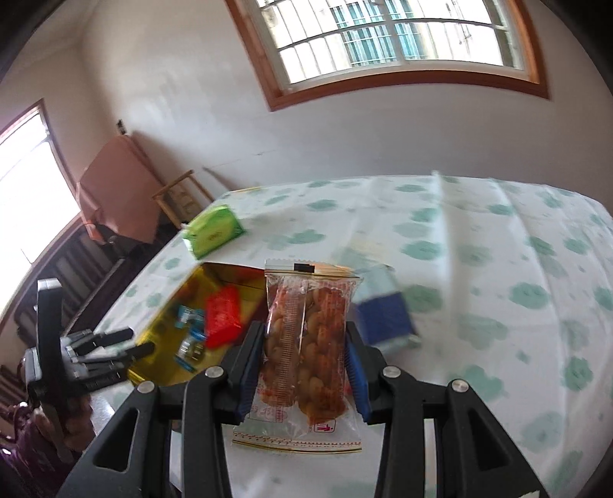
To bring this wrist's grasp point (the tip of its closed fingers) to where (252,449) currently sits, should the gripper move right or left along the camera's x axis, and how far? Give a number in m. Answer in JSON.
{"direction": "left", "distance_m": 0.051}

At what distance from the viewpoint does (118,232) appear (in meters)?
1.709

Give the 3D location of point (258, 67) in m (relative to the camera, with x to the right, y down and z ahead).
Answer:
(-0.240, -1.104, 0.950)

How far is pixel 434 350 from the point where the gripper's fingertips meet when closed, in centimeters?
16.9

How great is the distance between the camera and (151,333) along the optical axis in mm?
307

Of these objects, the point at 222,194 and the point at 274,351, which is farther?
the point at 222,194

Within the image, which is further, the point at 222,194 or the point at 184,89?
the point at 222,194

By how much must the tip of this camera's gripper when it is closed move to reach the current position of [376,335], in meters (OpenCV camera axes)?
(0.070, 0.031, 0.081)

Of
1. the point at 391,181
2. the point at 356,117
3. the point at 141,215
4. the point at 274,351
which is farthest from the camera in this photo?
the point at 141,215

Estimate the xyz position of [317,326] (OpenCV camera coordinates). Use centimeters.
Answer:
(0.8, 2.9, 10.8)

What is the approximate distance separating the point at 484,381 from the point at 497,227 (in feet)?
0.887

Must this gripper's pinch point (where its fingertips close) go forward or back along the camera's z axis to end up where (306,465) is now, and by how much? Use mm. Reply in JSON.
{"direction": "forward", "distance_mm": 32}

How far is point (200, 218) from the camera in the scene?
1.676 feet

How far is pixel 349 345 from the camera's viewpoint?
96 mm

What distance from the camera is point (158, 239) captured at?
7.377ft

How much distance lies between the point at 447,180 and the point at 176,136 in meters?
1.947

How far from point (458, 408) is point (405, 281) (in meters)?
0.254

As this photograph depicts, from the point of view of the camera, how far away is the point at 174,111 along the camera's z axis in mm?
1347

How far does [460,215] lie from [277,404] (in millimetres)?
411

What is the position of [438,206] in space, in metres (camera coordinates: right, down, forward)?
(0.243, -0.104, 0.360)

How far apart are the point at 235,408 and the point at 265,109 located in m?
1.453

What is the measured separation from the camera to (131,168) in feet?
5.593

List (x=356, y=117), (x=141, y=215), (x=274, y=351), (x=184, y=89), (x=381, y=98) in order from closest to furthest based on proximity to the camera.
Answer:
(x=274, y=351) < (x=381, y=98) < (x=356, y=117) < (x=184, y=89) < (x=141, y=215)

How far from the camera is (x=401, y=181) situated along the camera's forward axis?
49.4 centimetres

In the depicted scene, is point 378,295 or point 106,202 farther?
point 106,202

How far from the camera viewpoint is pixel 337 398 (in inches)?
3.62

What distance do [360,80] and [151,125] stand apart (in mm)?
1799
